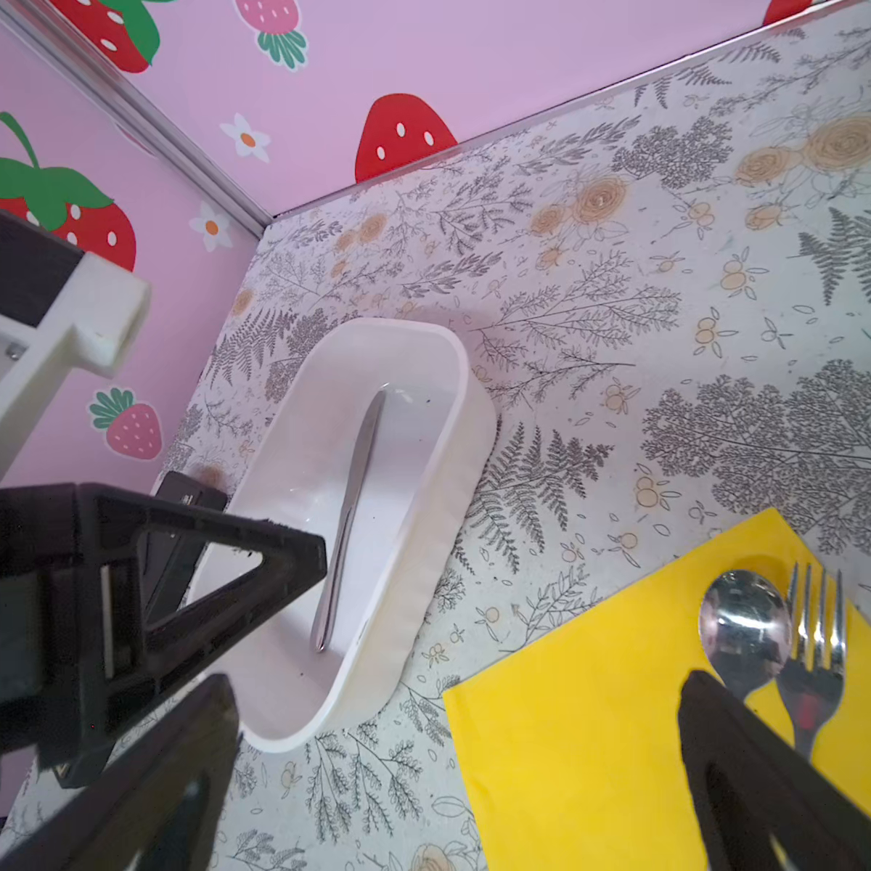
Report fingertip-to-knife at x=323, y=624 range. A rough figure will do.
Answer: about 28 cm
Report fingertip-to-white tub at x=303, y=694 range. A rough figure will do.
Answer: about 28 cm
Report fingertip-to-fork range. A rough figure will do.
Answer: about 19 cm
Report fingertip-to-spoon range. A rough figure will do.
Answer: about 17 cm
